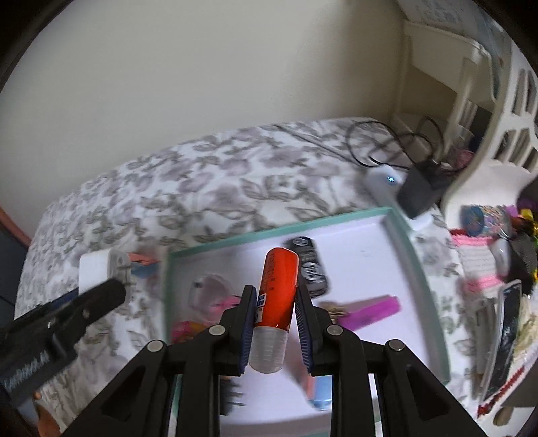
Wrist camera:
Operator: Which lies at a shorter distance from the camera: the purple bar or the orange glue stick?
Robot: The orange glue stick
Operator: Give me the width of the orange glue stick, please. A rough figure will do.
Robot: 20 millimetres
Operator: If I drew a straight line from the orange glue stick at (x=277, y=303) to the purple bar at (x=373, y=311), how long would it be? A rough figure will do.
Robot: 133 millimetres
